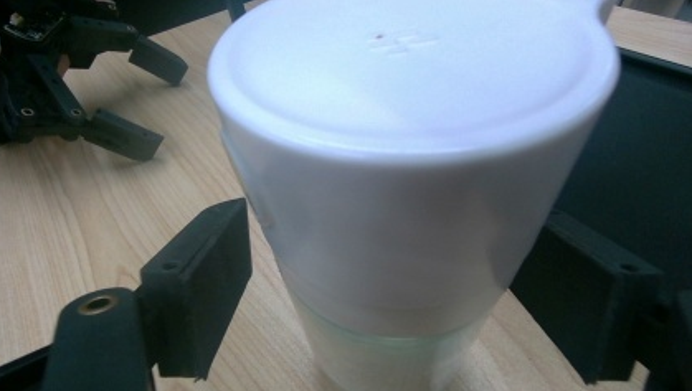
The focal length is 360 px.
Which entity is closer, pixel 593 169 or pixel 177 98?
pixel 593 169

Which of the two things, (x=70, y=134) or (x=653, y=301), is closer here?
(x=653, y=301)

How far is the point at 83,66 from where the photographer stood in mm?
250

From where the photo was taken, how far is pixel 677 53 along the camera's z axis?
26.0 cm

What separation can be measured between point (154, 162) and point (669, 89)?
1.062 feet

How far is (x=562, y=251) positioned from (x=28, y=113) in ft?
0.786

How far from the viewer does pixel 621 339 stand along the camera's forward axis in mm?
64

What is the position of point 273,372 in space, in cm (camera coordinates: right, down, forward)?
(-2.8, 6.8, 13.6)

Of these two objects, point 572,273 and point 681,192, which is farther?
point 681,192

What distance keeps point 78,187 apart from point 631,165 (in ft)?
1.010

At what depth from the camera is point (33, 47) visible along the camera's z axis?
19.1cm

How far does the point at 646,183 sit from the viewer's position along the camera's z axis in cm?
17.5

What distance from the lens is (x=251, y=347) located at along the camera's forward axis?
0.143 metres

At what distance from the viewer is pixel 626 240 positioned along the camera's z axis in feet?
0.505

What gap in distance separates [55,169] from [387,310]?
0.252 metres

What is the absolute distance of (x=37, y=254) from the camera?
18.0cm

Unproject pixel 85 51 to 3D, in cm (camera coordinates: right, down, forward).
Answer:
(-17.4, -9.6, 23.7)
